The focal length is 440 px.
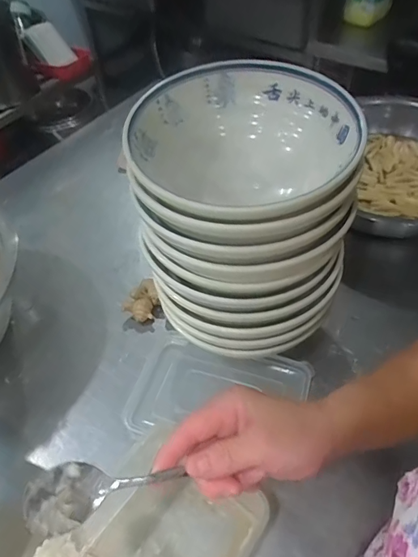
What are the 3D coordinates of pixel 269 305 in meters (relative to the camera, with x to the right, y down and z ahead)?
(0.059, 0.027, 0.428)

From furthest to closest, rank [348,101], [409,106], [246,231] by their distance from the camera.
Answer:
[409,106] > [348,101] > [246,231]

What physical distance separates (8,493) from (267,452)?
342mm

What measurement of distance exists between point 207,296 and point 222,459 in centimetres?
16.3

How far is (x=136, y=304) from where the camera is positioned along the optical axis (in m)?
0.624

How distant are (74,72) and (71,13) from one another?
70.1 cm

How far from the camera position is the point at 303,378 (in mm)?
552

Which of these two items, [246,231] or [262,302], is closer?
[246,231]

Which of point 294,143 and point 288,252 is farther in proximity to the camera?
point 294,143

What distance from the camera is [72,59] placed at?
1678 mm

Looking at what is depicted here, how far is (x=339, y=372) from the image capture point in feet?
1.889

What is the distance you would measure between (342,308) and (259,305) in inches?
9.16

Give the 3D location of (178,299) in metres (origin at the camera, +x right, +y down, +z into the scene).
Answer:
(-0.032, 0.021, 0.448)

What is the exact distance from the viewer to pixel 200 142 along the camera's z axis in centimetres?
45.5

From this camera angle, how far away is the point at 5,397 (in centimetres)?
55.6

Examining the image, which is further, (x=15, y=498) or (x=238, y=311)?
(x=15, y=498)

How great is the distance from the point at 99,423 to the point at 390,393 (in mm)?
352

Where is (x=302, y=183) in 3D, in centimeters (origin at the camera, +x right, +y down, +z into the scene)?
(9.4, -9.6, 44.1)

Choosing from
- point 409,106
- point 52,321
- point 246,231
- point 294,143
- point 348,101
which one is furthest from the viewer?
point 409,106

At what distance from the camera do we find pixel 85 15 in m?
2.064

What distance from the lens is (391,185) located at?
0.772 meters

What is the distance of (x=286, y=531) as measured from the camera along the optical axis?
0.452m

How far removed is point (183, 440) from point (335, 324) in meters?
0.353
